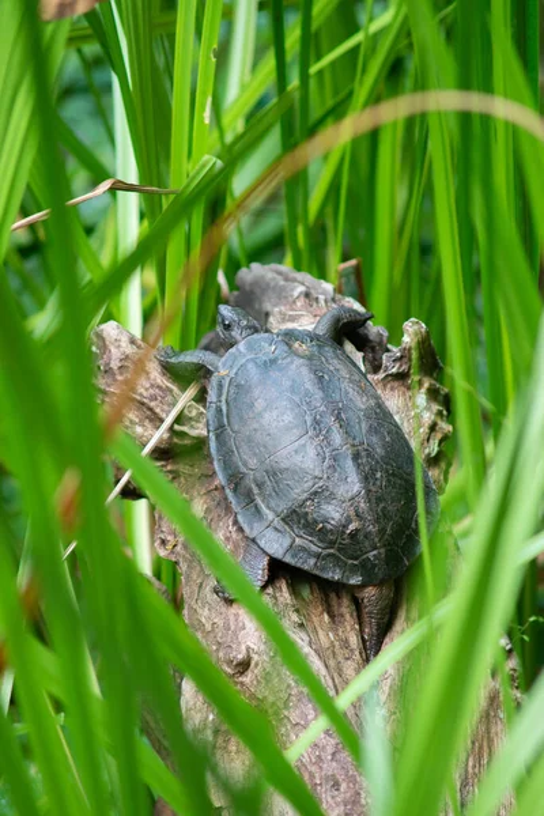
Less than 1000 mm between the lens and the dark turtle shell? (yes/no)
yes

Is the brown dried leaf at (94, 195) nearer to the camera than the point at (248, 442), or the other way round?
Should be the brown dried leaf at (94, 195).

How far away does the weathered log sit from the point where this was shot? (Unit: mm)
About 810 mm from the camera.

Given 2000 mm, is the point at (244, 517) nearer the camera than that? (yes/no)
yes

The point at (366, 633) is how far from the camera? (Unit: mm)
About 777 mm from the camera.

